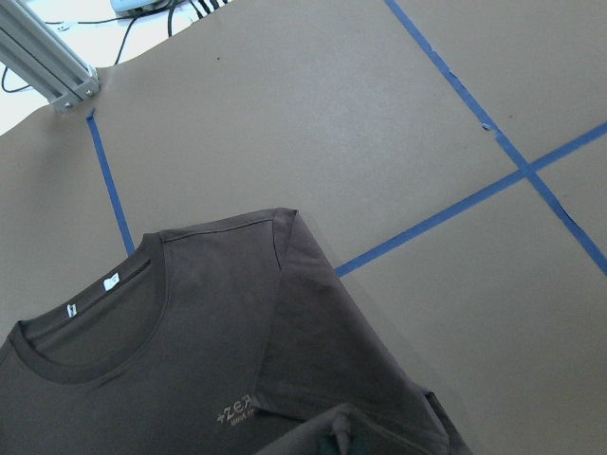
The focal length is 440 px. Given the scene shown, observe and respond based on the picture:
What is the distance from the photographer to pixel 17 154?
22.92 inches

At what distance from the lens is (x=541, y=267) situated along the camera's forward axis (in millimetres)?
383

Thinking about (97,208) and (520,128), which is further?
(97,208)

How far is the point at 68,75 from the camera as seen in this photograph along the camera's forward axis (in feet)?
1.783

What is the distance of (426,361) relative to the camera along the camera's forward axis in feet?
1.242

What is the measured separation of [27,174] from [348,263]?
1.431 ft

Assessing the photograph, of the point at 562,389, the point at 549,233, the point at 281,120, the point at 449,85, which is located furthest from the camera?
the point at 281,120

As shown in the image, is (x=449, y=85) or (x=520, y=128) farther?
(x=449, y=85)

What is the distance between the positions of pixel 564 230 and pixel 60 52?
0.575m

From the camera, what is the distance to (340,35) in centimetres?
52.4

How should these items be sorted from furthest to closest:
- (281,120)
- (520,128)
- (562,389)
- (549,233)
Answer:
(281,120)
(520,128)
(549,233)
(562,389)

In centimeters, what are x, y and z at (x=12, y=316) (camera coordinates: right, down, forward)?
(-33.1, 10.2, 49.5)

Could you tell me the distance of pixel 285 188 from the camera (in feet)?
1.543

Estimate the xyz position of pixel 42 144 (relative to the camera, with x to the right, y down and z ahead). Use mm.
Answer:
(-346, -107, 577)

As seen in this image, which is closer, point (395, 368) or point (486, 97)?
point (395, 368)

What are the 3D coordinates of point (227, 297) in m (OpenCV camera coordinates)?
(-0.078, 0.072, 0.442)

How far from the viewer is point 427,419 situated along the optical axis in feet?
1.190

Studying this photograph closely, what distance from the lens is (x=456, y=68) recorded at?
47.2cm

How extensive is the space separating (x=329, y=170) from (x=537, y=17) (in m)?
0.279

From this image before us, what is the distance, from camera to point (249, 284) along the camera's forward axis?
0.440 metres

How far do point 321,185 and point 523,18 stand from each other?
28.5 cm

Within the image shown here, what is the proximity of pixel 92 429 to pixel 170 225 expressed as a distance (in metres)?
0.217

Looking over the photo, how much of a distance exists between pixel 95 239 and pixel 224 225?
15.9 centimetres
